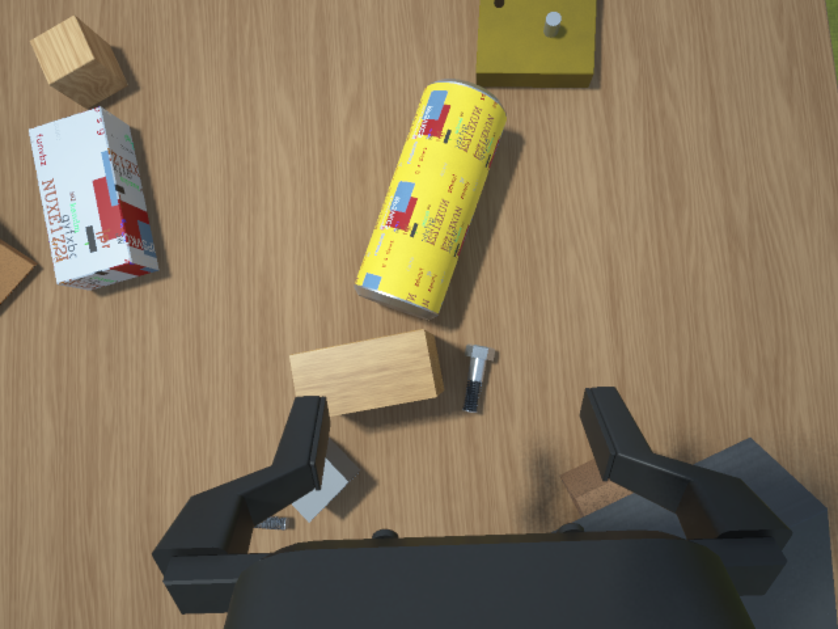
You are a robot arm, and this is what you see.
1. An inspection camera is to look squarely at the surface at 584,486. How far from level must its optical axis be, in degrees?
1 degree
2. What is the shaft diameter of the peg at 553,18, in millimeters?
9 millimetres
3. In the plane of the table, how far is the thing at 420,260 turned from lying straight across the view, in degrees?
70 degrees
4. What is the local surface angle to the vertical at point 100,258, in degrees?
90 degrees
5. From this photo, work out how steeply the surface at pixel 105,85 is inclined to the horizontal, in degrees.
90 degrees
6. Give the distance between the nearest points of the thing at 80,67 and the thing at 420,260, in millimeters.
212 millimetres
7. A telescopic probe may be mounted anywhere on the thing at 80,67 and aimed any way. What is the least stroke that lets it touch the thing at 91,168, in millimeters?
22 millimetres
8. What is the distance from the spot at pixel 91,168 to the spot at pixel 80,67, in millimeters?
67 millimetres
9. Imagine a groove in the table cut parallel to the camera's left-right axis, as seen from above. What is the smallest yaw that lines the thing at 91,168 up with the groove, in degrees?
75 degrees
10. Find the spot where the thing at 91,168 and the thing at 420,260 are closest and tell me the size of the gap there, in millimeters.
143 millimetres
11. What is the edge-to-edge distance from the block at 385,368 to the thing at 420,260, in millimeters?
7 millimetres
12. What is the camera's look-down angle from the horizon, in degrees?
82 degrees
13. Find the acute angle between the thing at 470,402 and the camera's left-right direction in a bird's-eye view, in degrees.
80 degrees
